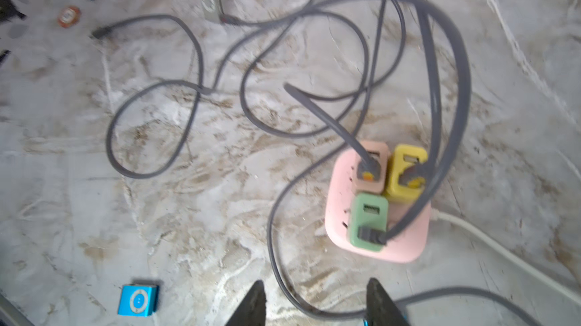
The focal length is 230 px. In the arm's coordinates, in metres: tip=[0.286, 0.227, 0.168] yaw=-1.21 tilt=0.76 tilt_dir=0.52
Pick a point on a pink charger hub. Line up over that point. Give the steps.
Pink charger hub: pixel (409, 242)
Going straight down, the gripper lands at: (338, 257)
Offset right in the image ≈ 0.067 m
Offset up in the image ≈ 0.015 m
Image right, in the arm's axes = (cos(yaw), sin(yaw)) = (cos(-1.21), sin(-1.21)) = (0.353, -0.936)
Image up, in the arm's axes = (-sin(yaw), cos(yaw)) = (0.936, 0.353)
Move = offset right · image right + offset up · image up = 0.067 · (0.353, -0.936) + 0.015 · (0.936, 0.353) = (0.038, -0.057) m
Target = tip + move = (0.286, 0.227) + (0.038, -0.057) = (0.324, 0.170) m
Length of the move = √(0.038² + (-0.057)²) = 0.069 m
Lined up already (within 0.02 m)? 0.069 ≥ 0.02, so no
